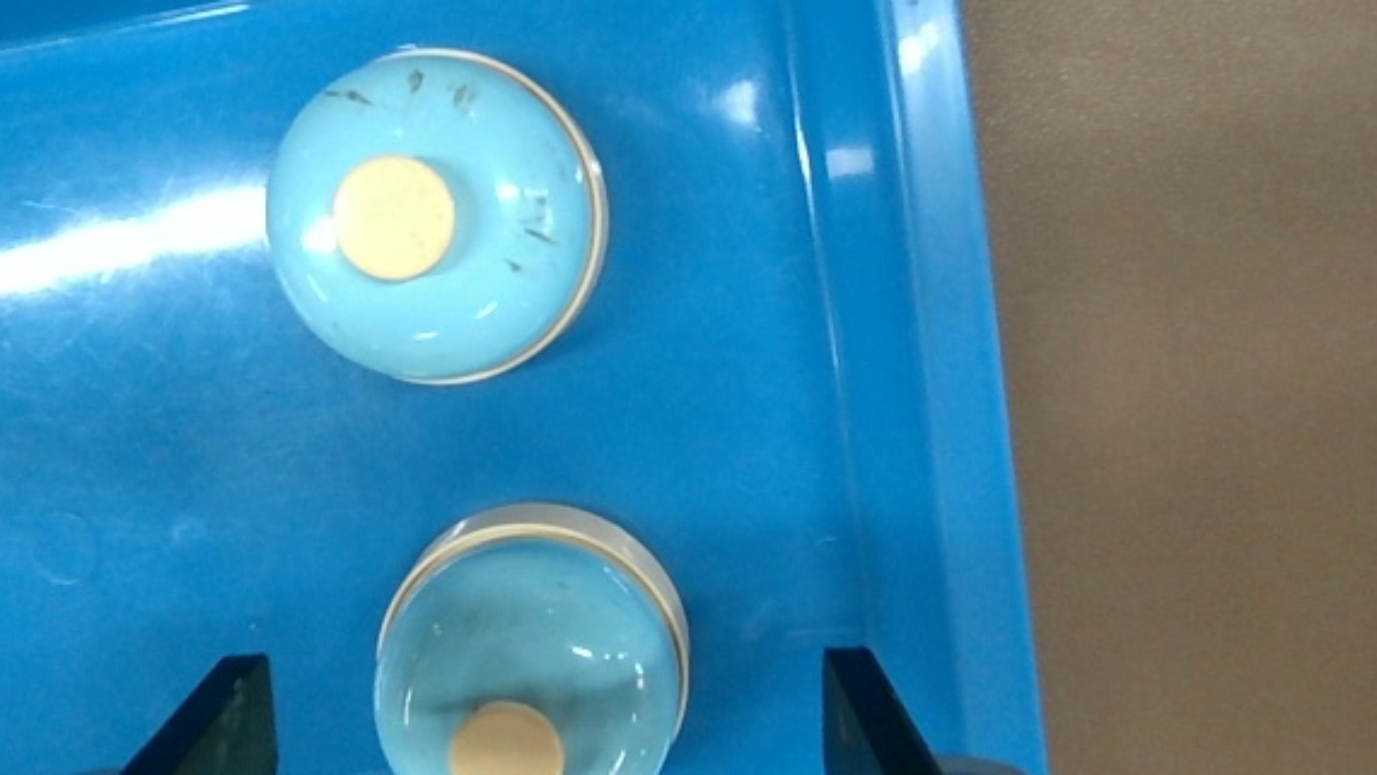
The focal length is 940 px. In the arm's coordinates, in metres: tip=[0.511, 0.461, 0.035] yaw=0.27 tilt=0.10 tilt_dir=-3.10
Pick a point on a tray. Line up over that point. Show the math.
Tray: pixel (129, 479)
Spot straight below the gripper: (548, 667)
Error right in the image ≈ -0.096 m
Error up in the image ≈ 0.024 m
Image right, in the arm's axes = (cos(yaw), sin(yaw)) = (cos(0.27), sin(0.27)) = (0.964, 0.267)
Image up, in the arm's axes = (-sin(yaw), cos(yaw)) = (-0.267, 0.964)
Move = error right * image right + error up * image up = -0.096 * (0.964, 0.267) + 0.024 * (-0.267, 0.964) = (-0.099, -0.002) m
Target = tip + move = (0.511, 0.461) + (-0.099, -0.002) = (0.412, 0.459) m
Distance to move = sqrt((-0.099)^2 + (-0.002)^2) = 0.099 m
Lined up already (within 0.02 m)? 0.099 >= 0.02, so no
